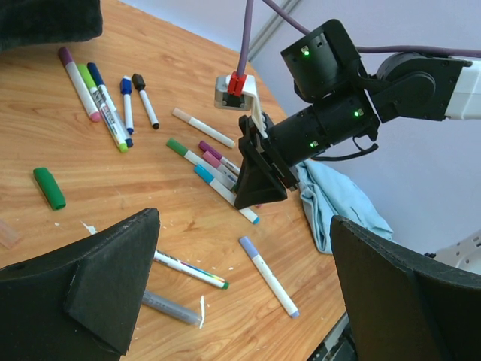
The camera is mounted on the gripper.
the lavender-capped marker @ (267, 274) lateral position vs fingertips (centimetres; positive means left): -2.8
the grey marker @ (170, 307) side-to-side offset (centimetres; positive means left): 6.9
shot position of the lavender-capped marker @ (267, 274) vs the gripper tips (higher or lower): lower
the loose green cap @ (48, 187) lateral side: left
